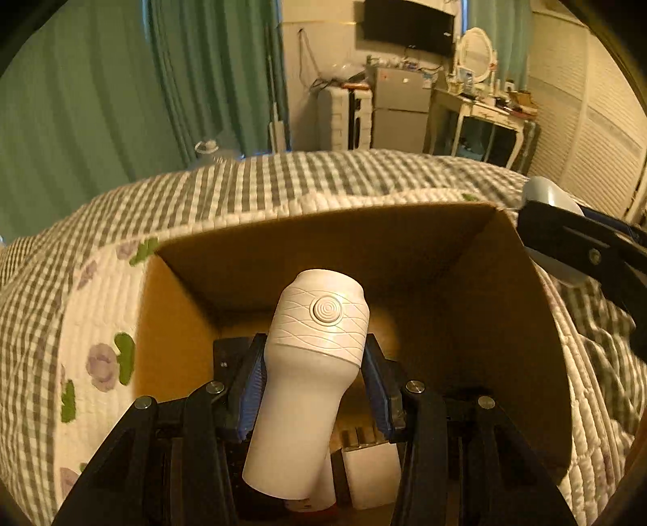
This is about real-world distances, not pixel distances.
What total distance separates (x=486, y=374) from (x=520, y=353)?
42mm

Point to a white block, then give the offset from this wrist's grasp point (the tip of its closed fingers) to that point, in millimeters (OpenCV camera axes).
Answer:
(370, 474), offset (40, 102, 0)

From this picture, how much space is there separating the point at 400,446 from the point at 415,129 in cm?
180.2

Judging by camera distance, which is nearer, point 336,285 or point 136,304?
point 336,285

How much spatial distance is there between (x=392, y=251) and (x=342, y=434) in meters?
0.14

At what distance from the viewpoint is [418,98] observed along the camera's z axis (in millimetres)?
1210

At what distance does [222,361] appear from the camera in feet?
0.57

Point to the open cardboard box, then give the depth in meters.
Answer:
(404, 242), 0.154 meters

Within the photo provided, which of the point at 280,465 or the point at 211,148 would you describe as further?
the point at 211,148

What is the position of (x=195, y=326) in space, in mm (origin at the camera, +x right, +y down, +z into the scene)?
(-82, 34, 156)

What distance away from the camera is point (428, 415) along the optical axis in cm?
6.0

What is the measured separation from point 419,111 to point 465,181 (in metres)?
1.45

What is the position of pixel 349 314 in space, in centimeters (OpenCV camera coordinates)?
(1.4, 1.5, 9.7)

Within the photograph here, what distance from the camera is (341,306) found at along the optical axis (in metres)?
0.10

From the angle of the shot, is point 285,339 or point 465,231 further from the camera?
point 465,231

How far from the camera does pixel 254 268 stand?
15.0 cm

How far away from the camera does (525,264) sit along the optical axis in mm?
111

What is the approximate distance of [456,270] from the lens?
187 mm

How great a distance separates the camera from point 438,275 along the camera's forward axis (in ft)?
0.67
